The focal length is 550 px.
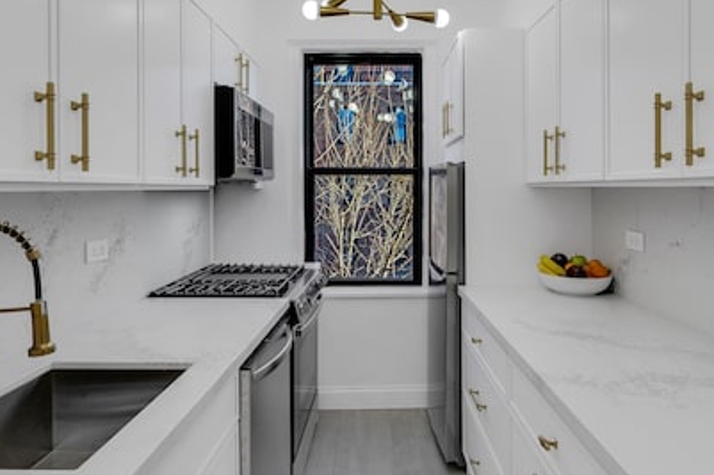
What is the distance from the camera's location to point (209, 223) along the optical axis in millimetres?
3541

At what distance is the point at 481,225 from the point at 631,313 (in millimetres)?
828

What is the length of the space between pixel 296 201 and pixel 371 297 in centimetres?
82

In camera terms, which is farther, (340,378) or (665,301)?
(340,378)

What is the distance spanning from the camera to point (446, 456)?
9.60 ft

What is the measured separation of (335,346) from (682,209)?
94.3 inches

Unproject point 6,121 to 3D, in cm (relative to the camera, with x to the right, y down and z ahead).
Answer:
(-72, -24, 116)

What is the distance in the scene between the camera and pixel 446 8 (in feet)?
11.9

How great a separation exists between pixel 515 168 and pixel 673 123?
134 centimetres

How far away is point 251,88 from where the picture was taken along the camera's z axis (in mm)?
3317

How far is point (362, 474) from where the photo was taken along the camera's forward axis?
2.89 meters

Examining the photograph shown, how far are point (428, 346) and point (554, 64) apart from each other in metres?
1.88

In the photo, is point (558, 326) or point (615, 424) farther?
point (558, 326)

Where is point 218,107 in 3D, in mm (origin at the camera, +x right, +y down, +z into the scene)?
(-646, -614, 2569)

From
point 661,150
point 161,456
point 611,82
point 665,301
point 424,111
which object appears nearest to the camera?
point 161,456

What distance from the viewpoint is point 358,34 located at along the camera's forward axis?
3624mm

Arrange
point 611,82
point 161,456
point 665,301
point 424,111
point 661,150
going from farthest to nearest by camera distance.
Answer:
point 424,111 → point 665,301 → point 611,82 → point 661,150 → point 161,456

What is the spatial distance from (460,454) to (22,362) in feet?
6.85

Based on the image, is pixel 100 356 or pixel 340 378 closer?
pixel 100 356

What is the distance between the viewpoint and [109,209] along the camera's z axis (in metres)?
2.19

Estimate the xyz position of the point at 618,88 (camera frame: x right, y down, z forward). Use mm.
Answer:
(833, -477, 1692)

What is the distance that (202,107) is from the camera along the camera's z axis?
7.90 ft

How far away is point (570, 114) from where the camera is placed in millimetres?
2124
